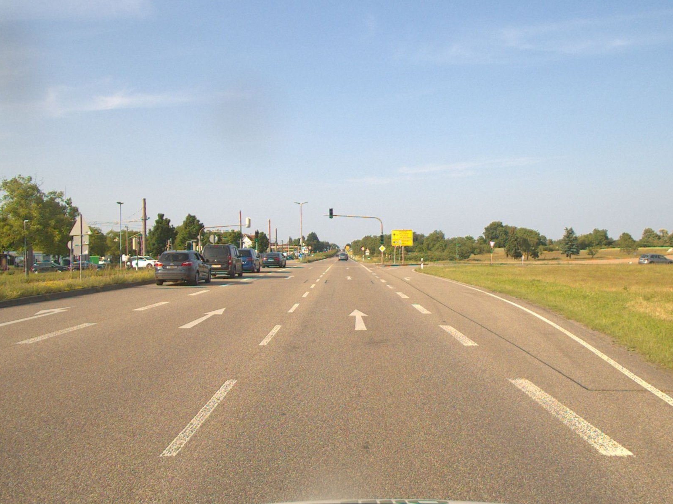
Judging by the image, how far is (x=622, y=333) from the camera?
41.0ft

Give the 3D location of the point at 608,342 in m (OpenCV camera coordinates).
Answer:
(4.62, 1.47, 11.43)

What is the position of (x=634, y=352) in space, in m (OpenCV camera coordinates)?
(4.70, 1.52, 10.57)

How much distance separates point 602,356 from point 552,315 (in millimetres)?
6739

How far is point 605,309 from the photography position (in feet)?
55.5

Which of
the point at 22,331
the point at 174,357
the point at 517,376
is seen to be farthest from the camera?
the point at 22,331

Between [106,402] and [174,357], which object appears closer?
[106,402]

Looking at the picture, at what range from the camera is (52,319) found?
48.6 feet

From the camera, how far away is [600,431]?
574 centimetres

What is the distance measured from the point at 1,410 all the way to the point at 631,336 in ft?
33.6

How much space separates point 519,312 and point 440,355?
26.1ft

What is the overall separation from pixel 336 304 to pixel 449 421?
1352 centimetres

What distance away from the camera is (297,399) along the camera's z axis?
6993 mm

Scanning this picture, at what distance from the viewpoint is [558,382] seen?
7849mm

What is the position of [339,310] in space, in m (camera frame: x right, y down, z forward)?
(0.07, 1.44, 17.48)

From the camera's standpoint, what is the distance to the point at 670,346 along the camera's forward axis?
35.0 ft

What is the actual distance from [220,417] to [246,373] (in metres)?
2.36

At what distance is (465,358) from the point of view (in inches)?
381

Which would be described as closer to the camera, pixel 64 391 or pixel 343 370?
pixel 64 391

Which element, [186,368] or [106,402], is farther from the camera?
[186,368]

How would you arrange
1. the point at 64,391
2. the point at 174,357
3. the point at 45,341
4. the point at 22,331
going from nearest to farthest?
the point at 64,391
the point at 174,357
the point at 45,341
the point at 22,331

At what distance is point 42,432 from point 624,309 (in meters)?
15.2

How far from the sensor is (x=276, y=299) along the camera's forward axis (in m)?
21.4
